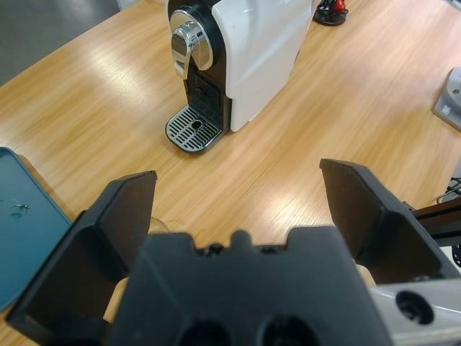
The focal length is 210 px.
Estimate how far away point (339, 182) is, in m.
0.103
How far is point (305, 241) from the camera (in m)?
0.054
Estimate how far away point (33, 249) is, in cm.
31.5
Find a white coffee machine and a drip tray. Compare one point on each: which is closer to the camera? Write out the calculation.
White coffee machine: pixel (235, 47), depth ≈ 23.7 cm
Drip tray: pixel (191, 131), depth ≈ 37.3 cm
Comparison: 23.7 < 37.3
Answer: white coffee machine
